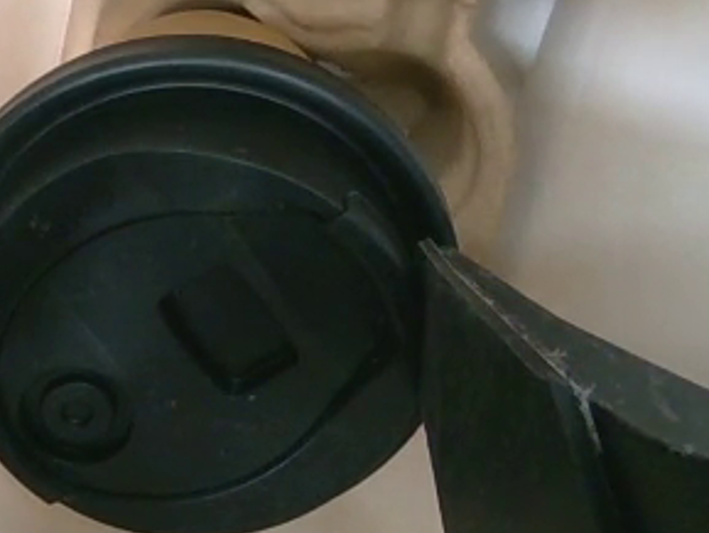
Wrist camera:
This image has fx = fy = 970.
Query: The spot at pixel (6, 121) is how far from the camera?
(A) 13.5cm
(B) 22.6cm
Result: A
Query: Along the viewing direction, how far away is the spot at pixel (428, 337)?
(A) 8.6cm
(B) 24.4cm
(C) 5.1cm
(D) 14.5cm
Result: D
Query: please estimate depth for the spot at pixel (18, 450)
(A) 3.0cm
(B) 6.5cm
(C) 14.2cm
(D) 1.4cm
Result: C
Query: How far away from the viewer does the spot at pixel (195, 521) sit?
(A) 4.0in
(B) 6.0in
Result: B
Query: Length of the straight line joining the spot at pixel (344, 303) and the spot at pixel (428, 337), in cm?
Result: 1.4cm
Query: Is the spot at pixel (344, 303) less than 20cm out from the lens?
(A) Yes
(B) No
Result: A
